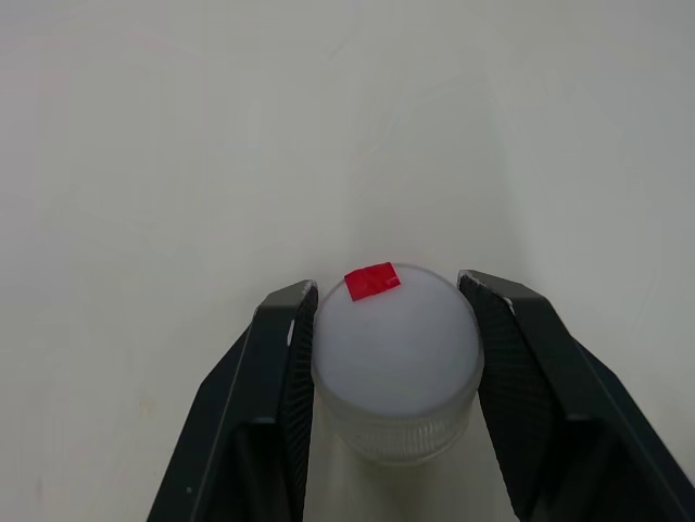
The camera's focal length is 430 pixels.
<question>In terms of distance from the camera, by what margin does the point at [504, 152] exceed the point at [529, 276] (meters)? Digits only.</question>
<answer>0.026</answer>
<question>Which has more distance from the camera: the point at [401, 311] or the point at [314, 193]?</question>
<answer>point at [314, 193]</answer>
<question>How far is the white cap from me, looking through this camera (meters)? Digits only.</question>
<answer>0.078</answer>
